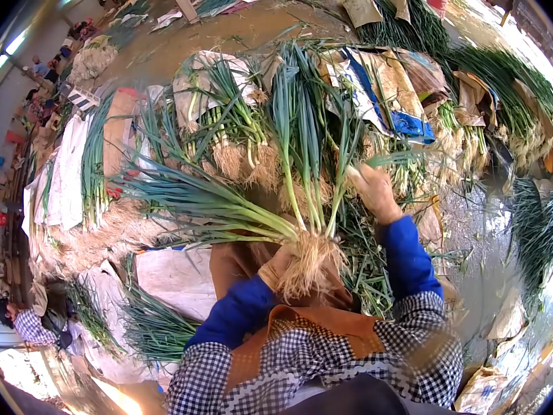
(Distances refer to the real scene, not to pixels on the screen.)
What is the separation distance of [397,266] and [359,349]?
0.633ft

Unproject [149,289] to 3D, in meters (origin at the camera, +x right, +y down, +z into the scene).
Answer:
(-0.694, 0.446, 0.943)

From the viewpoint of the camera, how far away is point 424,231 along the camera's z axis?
77.0 centimetres

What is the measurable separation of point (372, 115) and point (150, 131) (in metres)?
0.730

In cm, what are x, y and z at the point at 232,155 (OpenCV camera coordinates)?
(-11.7, -13.8, 54.4)

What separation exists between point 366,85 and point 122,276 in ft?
5.242

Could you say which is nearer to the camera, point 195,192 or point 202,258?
point 195,192

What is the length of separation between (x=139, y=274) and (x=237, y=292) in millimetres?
906

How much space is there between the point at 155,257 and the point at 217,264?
2.167 feet

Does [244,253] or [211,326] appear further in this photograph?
[244,253]

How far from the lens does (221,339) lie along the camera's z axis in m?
0.342

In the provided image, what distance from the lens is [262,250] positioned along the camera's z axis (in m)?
0.532

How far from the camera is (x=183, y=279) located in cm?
93.2

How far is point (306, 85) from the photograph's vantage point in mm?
622

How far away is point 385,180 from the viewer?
0.349 metres

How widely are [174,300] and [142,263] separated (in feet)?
0.962

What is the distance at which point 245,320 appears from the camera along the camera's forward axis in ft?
1.300

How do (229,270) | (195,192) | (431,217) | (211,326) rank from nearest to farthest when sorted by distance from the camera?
(211,326) < (229,270) < (195,192) < (431,217)

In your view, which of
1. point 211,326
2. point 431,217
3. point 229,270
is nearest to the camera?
point 211,326

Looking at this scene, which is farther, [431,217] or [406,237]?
[431,217]

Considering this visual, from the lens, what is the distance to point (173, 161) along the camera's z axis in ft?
2.088

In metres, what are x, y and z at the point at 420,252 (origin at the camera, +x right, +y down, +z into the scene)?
(0.290, 0.091, 0.349)

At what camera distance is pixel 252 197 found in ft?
2.323
